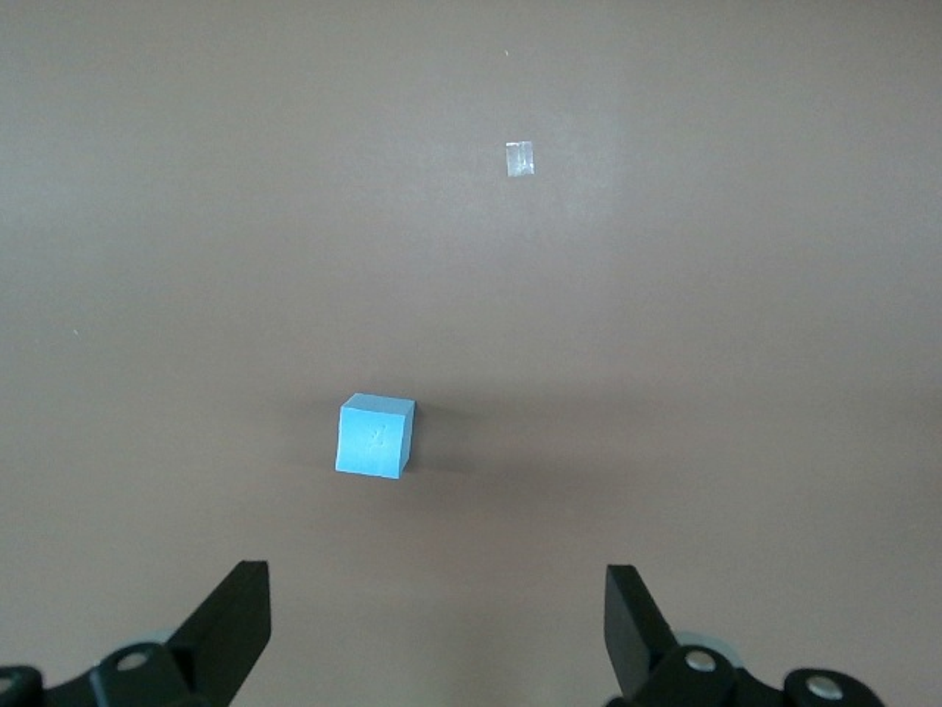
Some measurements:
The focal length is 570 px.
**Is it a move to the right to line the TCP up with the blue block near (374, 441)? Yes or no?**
no

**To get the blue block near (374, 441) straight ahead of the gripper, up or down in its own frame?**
It's down in the gripper's frame.

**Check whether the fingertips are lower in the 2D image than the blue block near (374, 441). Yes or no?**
Yes.

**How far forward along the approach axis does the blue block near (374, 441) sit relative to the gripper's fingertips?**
Around 13.5 in to go.

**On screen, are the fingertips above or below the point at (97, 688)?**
In the 2D image, the fingertips are above the point at (97, 688).

